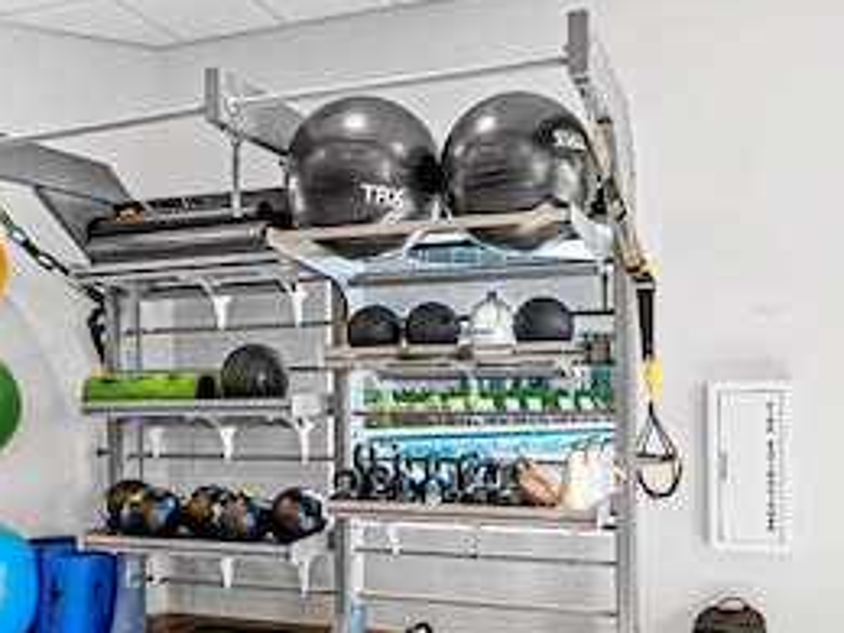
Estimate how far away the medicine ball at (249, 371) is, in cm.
403.9
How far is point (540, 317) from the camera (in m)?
3.574
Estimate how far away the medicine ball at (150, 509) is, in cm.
410.5
